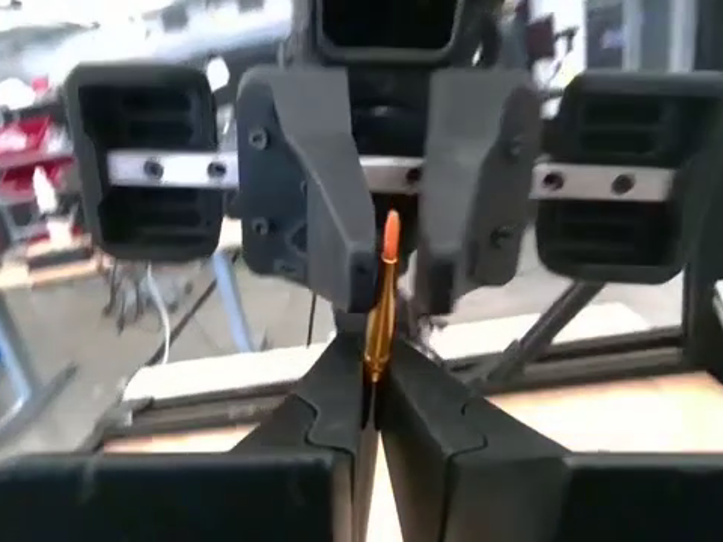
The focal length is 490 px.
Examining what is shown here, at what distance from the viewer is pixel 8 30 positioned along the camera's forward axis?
12.505 ft

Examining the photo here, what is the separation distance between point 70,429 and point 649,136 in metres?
2.674

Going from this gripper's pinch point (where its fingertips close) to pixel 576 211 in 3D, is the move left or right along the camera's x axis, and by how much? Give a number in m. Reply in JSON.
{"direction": "right", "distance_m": 0.068}

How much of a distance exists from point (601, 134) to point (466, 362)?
0.502 m

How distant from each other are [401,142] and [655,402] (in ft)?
1.701

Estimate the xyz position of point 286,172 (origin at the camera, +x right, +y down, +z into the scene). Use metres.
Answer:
(-0.021, -0.027, 0.134)

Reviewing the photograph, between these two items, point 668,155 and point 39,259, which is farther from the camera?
point 39,259

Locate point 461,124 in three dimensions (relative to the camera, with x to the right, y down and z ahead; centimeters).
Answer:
(2.5, -3.7, 12.5)

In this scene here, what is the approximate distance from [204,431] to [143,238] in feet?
1.659

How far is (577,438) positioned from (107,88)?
514 millimetres

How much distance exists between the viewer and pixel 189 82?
0.141 meters

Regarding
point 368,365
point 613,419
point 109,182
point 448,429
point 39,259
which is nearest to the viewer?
point 448,429

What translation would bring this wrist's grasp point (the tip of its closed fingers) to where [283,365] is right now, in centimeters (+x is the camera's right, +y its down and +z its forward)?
(-11.7, 11.9, 60.3)

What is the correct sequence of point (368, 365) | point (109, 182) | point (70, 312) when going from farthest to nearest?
point (70, 312), point (109, 182), point (368, 365)

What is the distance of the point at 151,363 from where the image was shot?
108.77 inches

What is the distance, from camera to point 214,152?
151mm

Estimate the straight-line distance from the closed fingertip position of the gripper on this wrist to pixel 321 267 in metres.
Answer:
0.024

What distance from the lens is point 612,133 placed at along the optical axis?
0.154m

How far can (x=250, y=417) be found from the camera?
1.968 ft

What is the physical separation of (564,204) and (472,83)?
0.056m

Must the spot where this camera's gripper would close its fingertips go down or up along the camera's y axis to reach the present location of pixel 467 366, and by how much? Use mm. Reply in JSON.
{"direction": "down", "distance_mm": 99}

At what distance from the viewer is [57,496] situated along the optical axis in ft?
0.110

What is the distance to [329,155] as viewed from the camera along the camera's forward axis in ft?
0.373

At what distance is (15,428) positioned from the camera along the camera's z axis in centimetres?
229.0

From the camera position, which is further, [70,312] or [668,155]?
[70,312]

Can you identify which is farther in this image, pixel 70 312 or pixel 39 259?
pixel 70 312

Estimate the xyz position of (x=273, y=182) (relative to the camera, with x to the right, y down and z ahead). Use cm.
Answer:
(-2.5, -2.5, 13.5)
